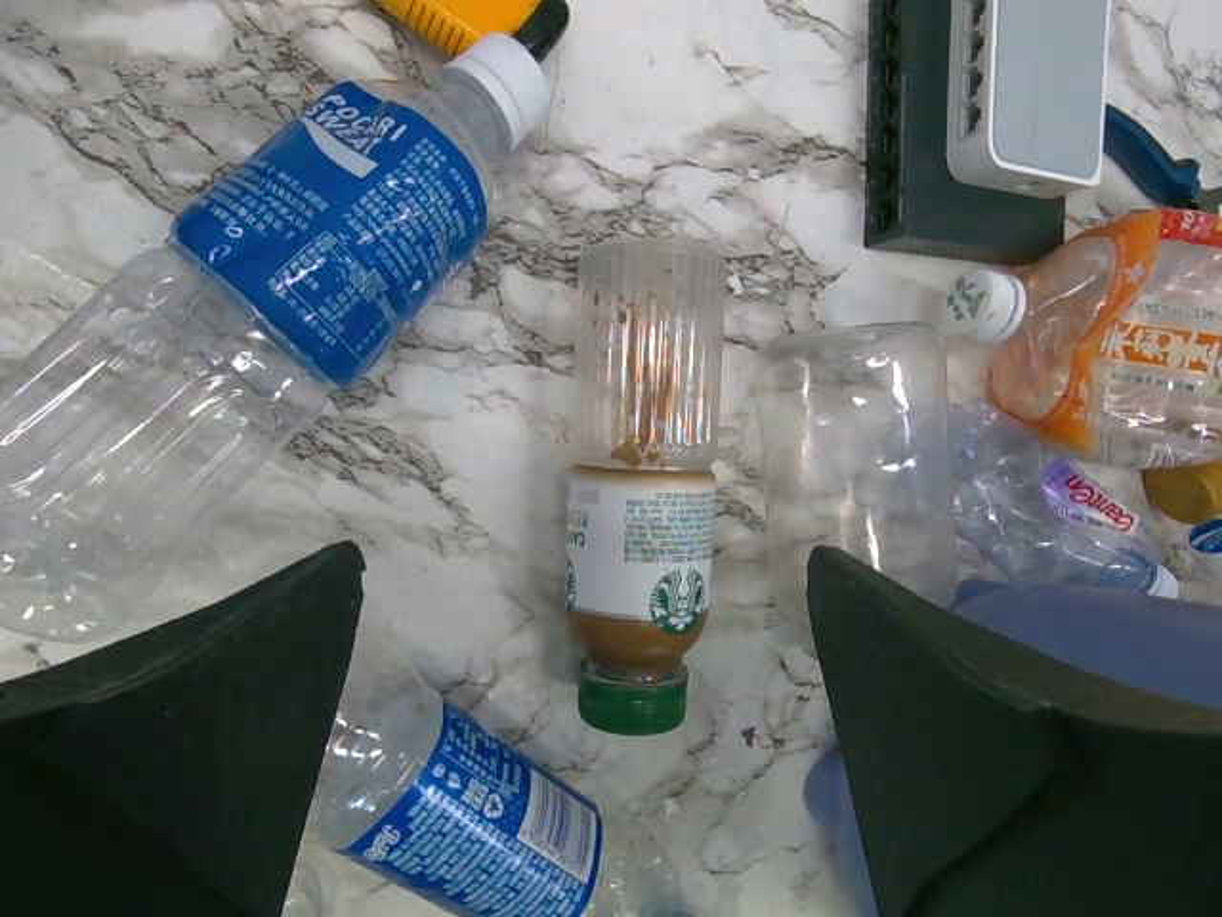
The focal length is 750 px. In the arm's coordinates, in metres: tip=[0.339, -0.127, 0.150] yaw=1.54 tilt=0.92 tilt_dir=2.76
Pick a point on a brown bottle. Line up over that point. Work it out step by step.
Brown bottle: pixel (644, 575)
Where the gripper would land: (447, 509)
Offset right in the image ≈ 0.055 m
Offset up in the image ≈ -0.020 m
Image right, in the arm's axes = (cos(yaw), sin(yaw)) = (cos(1.54), sin(1.54)) = (0.031, 1.000)
Image up, in the arm's axes = (-sin(yaw), cos(yaw)) = (-1.000, 0.031)
Move = offset right × image right + offset up × image up = 0.055 × (0.031, 1.000) + (-0.020) × (-1.000, 0.031) = (0.022, 0.054) m
Goal = tip + move = (0.339, -0.127) + (0.022, 0.054) = (0.361, -0.073) m
Length of the move = √(0.022² + 0.054²) = 0.058 m
Lined up to begin with (within 0.02 m)? 0.058 ≥ 0.02, so no
